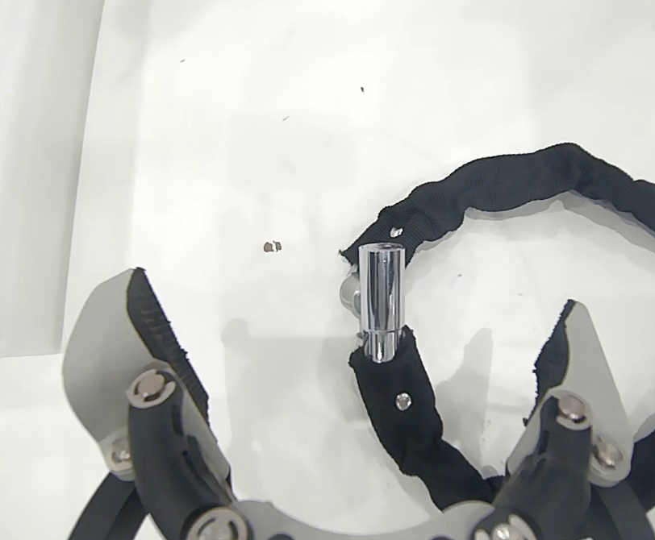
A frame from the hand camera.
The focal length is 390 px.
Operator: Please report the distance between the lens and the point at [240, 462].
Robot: Close to 0.181 m.
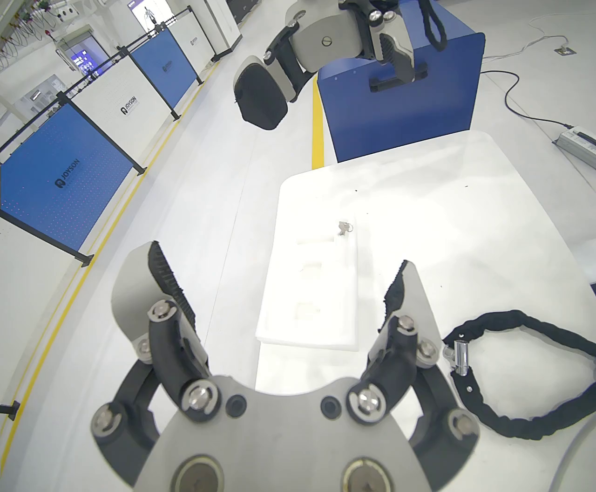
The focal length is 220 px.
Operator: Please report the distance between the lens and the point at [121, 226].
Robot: Close to 2.448 m.
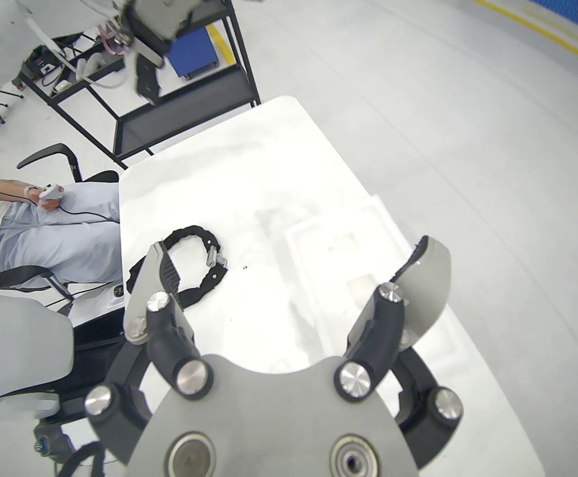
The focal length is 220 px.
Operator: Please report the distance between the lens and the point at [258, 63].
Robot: Close to 1.867 m.
